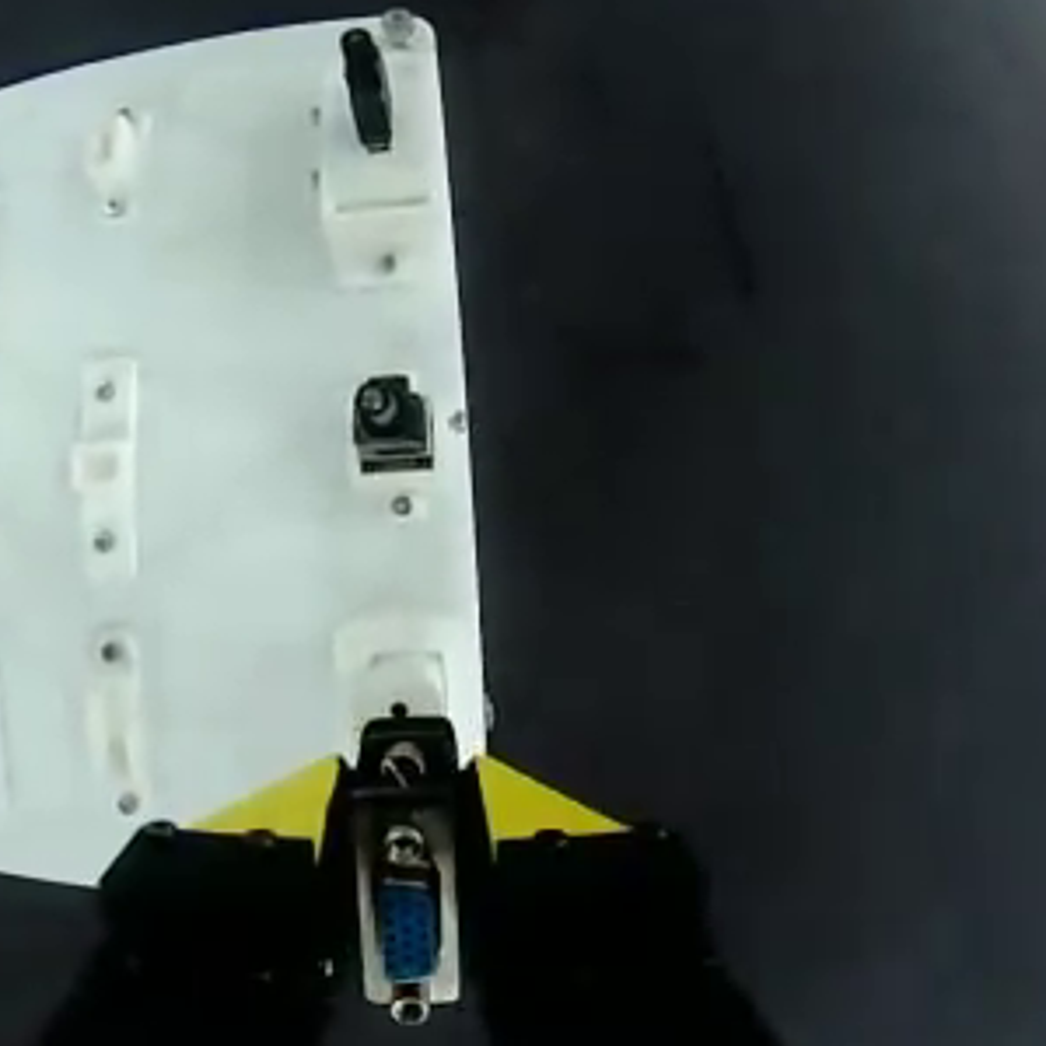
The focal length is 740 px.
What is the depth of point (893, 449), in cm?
19.2
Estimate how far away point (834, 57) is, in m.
0.202
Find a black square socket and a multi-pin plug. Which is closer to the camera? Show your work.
Black square socket: pixel (383, 418), depth ≈ 16.1 cm
Multi-pin plug: pixel (400, 928), depth ≈ 9.8 cm
Comparison: 9.8 < 16.1
Answer: multi-pin plug
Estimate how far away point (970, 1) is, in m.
0.205
